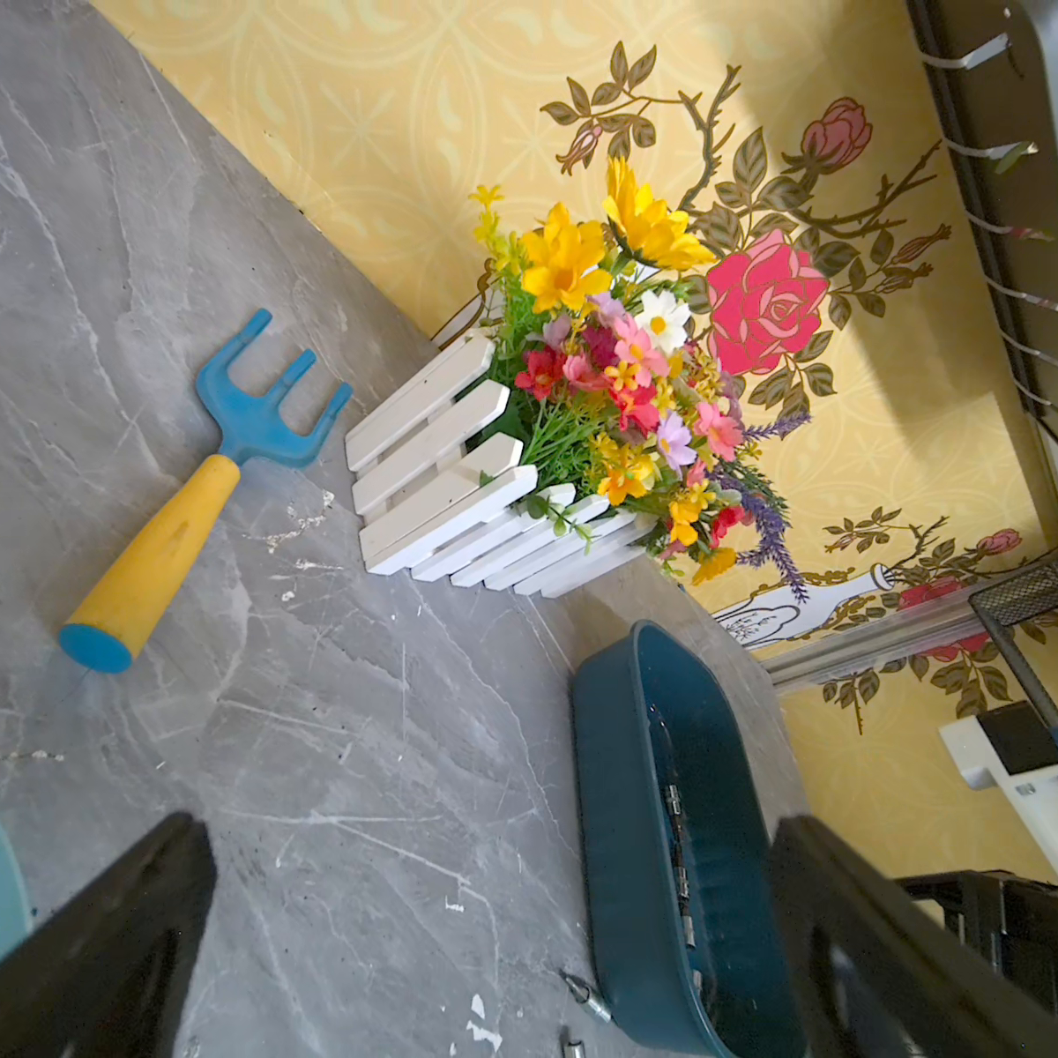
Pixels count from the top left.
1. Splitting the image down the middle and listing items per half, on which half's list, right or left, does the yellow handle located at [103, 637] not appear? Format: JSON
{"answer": "right"}
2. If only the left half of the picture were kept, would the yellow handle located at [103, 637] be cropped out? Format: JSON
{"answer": "no"}
